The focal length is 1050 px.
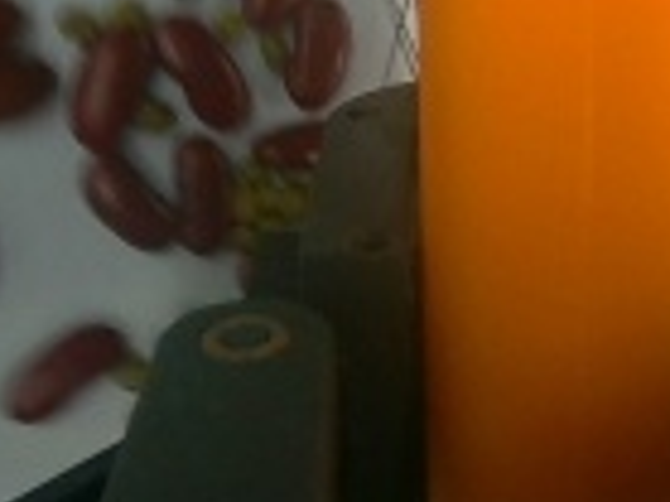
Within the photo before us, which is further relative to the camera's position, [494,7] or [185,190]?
[185,190]

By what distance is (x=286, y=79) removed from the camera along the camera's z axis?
0.148 m

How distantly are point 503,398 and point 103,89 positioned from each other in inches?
3.52

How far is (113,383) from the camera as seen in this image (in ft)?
0.472

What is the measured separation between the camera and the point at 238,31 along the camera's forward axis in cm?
14.5

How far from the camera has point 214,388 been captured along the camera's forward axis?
0.209 ft

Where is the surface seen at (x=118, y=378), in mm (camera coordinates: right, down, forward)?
(-28, 17, 144)

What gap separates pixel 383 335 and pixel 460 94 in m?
0.017

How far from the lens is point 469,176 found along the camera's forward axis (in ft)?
0.199

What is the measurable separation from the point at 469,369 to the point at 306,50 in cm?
9.3

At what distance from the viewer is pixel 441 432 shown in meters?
0.068

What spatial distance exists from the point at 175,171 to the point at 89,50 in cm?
1.9

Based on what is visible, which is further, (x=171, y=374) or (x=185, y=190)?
(x=185, y=190)

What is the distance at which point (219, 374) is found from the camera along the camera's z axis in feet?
0.214

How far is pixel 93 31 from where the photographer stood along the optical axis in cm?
13.7

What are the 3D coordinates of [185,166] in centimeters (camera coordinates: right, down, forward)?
(-2.0, -1.2, 14.3)

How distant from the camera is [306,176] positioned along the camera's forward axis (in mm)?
151

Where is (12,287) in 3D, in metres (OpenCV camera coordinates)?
(-0.040, 0.004, 0.137)

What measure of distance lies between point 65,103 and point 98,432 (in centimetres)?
4.3

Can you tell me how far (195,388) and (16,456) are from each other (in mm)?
84

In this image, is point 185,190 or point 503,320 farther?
point 185,190
